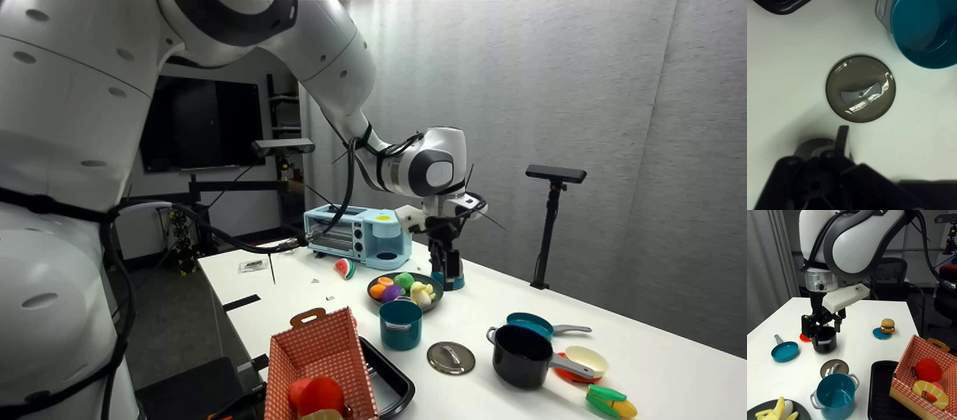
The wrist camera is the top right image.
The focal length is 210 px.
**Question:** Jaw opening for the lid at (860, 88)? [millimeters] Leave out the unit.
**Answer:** 114

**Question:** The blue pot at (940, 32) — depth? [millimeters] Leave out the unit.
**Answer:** 315

